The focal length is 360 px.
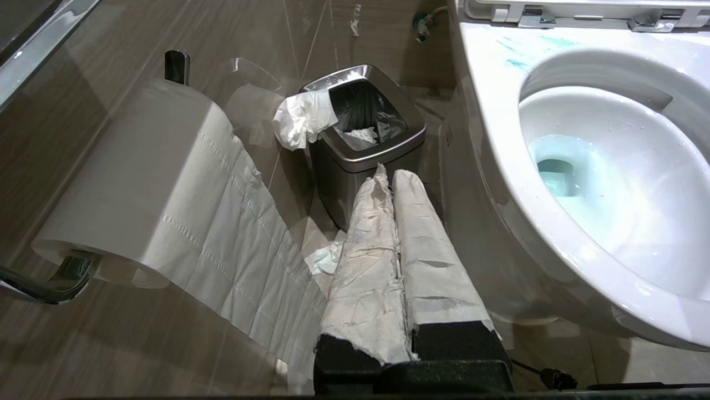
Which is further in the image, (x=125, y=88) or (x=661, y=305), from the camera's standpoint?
(x=661, y=305)

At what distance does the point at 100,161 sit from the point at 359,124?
66.6 cm

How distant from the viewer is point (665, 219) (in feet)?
1.669

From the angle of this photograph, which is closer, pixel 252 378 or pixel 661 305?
pixel 661 305

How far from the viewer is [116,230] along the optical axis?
6.36 inches

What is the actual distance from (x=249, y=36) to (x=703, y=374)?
38.64 inches

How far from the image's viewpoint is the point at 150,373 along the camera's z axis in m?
0.325

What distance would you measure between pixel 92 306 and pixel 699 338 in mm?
501

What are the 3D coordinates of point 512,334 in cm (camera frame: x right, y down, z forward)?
(32.0, 26.3, 71.7)

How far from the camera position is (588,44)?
21.31 inches

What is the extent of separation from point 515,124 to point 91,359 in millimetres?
499

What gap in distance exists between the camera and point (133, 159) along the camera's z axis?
17.9 cm

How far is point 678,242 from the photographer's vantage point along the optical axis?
1.571ft

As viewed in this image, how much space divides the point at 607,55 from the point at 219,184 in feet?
1.995

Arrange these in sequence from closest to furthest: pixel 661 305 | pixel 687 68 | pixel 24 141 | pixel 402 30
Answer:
pixel 24 141 → pixel 661 305 → pixel 687 68 → pixel 402 30

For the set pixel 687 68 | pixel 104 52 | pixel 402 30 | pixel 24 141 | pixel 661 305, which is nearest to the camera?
pixel 24 141

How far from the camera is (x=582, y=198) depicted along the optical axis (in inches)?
23.83

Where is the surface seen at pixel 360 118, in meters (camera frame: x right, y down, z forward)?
(0.013, -0.191, 0.793)

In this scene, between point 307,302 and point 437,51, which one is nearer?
point 307,302

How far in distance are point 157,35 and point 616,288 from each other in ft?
1.534

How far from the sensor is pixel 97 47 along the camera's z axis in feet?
0.762

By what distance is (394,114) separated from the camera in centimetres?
67.2

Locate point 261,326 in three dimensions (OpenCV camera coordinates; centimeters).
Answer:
(-8.0, 10.6, 30.7)
